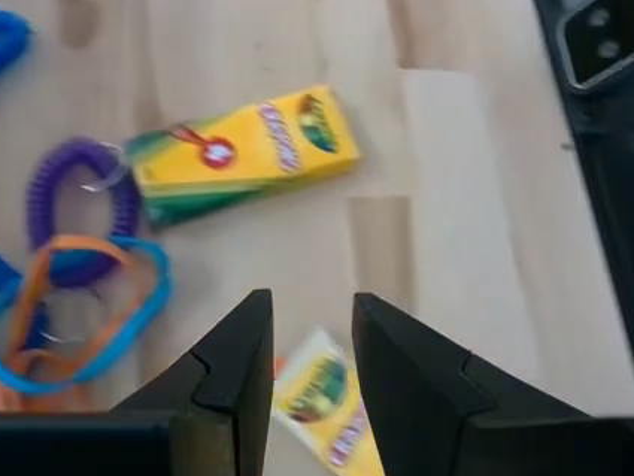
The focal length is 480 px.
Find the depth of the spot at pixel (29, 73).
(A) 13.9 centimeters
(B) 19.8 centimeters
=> (B) 19.8 centimeters
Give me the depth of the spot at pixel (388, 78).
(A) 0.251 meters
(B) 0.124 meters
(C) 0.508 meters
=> (A) 0.251 meters
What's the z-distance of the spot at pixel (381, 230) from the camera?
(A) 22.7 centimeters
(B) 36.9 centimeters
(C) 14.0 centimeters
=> (A) 22.7 centimeters
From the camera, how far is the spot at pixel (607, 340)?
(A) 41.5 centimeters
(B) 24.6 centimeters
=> (B) 24.6 centimeters
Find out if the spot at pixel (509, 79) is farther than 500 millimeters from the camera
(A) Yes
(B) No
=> (B) No
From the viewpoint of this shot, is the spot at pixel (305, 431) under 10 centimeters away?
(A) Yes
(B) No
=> (B) No
